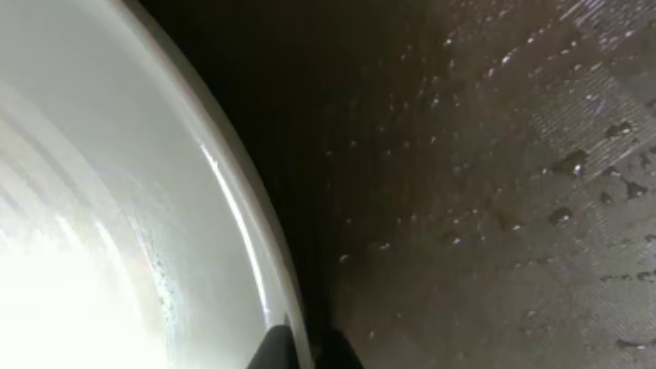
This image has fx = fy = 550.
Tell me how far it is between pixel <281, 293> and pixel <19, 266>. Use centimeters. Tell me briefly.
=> Pixel <19, 266> lies at a distance from pixel <281, 293> of about 5.8 cm.
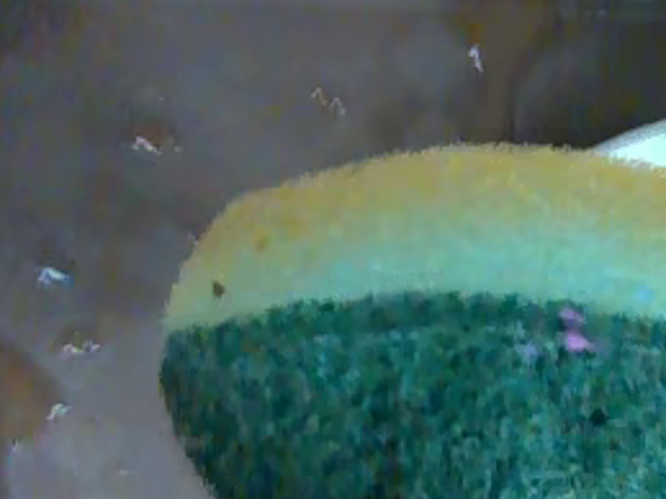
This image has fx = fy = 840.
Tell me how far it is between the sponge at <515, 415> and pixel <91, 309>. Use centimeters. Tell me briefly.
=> Pixel <91, 309> lies at a distance from the sponge at <515, 415> of about 12.2 cm.
